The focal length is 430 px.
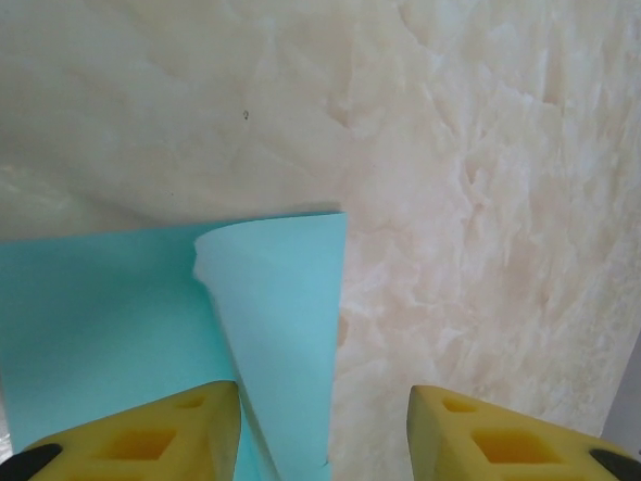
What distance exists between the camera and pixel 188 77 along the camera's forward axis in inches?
4.08

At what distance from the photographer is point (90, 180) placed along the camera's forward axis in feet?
0.31

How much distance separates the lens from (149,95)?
99mm

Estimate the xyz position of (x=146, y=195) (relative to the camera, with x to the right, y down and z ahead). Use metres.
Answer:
(-0.042, -0.011, 0.103)

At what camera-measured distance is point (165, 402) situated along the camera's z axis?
0.08 meters

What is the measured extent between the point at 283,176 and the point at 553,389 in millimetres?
347

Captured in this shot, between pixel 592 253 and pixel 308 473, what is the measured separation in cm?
30.4

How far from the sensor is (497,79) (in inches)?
7.61

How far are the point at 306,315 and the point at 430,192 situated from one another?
0.08 metres

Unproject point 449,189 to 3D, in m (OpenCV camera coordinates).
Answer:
(0.056, -0.022, 0.187)

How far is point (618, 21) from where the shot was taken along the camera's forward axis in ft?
0.89

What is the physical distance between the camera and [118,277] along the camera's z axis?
10.2cm

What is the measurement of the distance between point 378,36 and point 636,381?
2.172 feet

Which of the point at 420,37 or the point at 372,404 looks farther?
the point at 372,404

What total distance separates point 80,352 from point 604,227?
38.8cm

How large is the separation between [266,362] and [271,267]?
0.103 ft

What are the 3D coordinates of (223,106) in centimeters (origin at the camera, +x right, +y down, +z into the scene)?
(-2.5, -3.4, 11.1)

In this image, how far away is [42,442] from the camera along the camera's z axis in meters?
0.07

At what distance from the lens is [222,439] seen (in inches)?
3.12

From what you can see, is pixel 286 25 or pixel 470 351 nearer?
pixel 286 25

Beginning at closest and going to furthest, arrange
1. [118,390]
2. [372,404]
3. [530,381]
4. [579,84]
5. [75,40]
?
[75,40] → [118,390] → [372,404] → [579,84] → [530,381]

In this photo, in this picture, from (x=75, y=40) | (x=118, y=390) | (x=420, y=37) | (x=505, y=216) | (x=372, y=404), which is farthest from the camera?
(x=505, y=216)

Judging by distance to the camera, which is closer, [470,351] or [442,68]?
[442,68]
